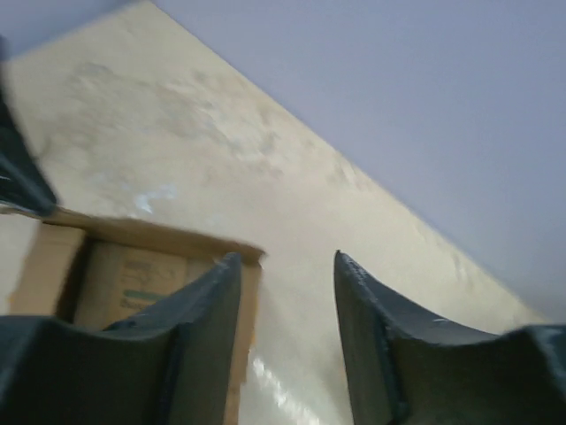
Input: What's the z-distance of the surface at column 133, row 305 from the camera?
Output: Approximately 13.6 in.
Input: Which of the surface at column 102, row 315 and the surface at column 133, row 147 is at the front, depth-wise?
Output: The surface at column 102, row 315.
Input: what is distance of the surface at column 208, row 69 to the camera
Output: Approximately 24.4 in.
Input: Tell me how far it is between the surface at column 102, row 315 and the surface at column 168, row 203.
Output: Approximately 7.9 in.
